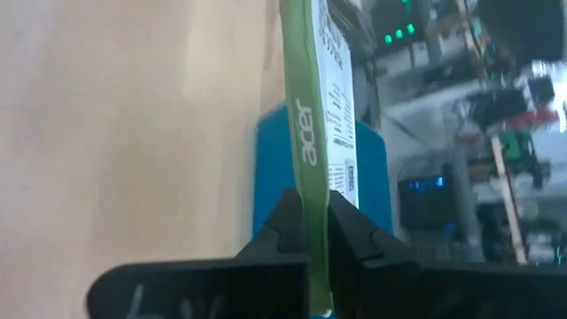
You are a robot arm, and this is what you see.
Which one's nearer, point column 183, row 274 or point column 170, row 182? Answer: Point column 183, row 274
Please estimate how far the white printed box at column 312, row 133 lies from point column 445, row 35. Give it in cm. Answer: 366 centimeters
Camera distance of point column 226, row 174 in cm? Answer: 27 centimeters
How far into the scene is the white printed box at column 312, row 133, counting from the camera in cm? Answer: 9 centimeters
